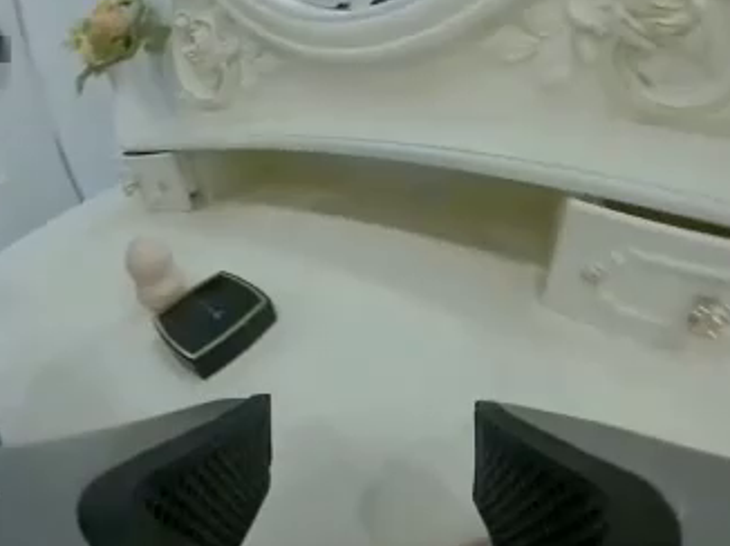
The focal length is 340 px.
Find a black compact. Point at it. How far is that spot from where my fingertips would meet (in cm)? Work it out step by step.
Where the fingertips would meet: at (347, 395), depth ≈ 10.7 cm
Black compact: at (218, 321), depth ≈ 19.8 cm
Forward = object depth - fingertip depth = 19.8 - 10.7 = 9.1 cm
Right of the fingertips ≈ -8.7 cm
Down from the fingertips ≈ -0.1 cm
Distance = √(forward² + right² + down²) = √(9.1² + (-8.7)² + (-0.1)²) = 12.6 cm
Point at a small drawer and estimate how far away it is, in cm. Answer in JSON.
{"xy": [666, 285], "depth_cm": 14.0}
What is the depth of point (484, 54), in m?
0.255
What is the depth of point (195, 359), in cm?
17.6
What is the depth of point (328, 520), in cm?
11.6
